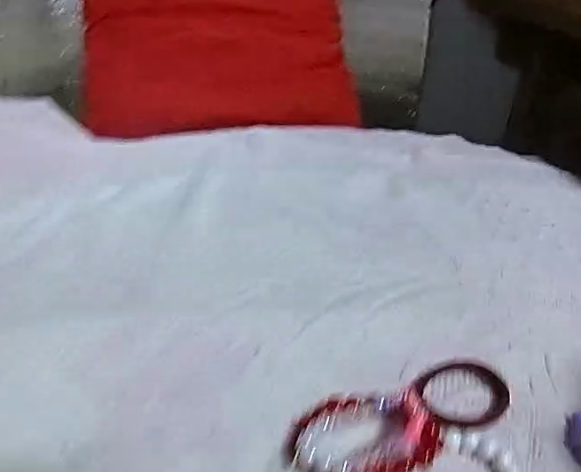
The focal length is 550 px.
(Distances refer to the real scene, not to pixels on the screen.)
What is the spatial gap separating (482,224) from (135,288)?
30.3cm

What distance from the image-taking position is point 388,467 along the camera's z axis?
0.734 feet

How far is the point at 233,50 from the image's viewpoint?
776 mm

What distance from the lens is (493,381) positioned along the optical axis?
10.89 inches

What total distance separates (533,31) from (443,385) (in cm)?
102.7

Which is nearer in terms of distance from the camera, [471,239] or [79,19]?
[471,239]

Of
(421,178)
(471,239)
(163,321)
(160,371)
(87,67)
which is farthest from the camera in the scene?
(87,67)

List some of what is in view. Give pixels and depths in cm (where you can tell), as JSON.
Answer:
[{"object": "white bedspread", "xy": [134, 339], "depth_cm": 29.2}, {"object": "red beaded bracelet", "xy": [360, 445]}, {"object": "dark red ring", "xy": [467, 394]}, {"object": "red cushion", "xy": [214, 37], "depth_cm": 77.6}]

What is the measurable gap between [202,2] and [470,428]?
2.447 feet

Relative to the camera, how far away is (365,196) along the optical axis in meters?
0.49

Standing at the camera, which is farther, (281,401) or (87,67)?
(87,67)

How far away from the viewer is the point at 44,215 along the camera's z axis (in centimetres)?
44.1

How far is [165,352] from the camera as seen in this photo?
0.28 metres

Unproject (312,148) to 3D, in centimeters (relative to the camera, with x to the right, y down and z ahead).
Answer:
(2.5, -9.7, 59.9)

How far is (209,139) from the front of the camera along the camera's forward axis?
0.61 m

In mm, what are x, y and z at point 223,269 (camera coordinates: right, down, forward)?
(-44, 22, 361)

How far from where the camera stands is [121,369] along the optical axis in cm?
27.0

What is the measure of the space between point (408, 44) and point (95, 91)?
584 millimetres
